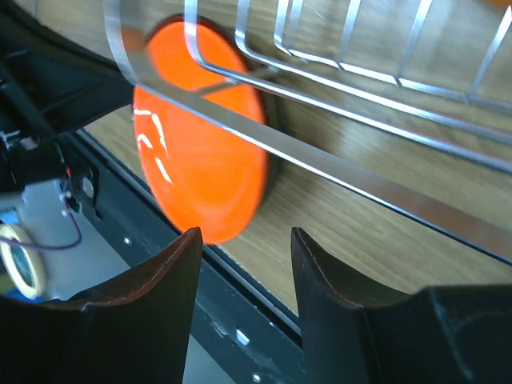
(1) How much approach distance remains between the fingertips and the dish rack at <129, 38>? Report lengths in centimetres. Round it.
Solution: 4 centimetres
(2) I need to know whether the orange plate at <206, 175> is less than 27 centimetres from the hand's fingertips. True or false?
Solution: true
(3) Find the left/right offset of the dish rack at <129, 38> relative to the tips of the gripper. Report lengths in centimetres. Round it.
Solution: left 4 centimetres
